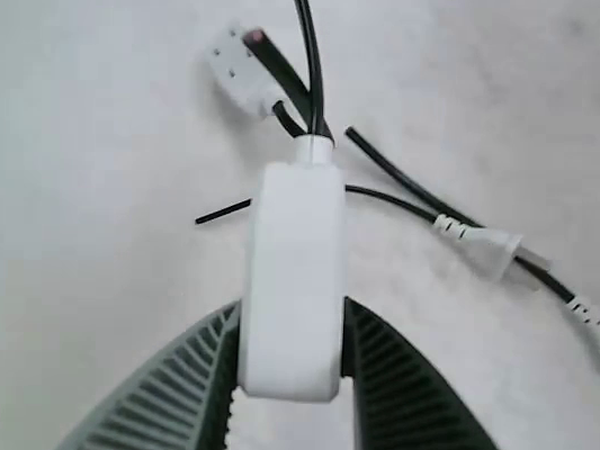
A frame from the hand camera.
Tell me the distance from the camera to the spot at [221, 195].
27.6 cm.
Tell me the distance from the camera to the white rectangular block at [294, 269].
11.2 cm.
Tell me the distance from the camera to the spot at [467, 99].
24.4 cm.
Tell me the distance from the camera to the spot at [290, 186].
12.1 cm.
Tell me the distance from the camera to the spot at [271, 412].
27.3 cm.
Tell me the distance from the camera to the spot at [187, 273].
28.2 cm.
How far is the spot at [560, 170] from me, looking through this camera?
23.5 cm.
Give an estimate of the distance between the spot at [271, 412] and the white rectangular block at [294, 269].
18.5 cm.
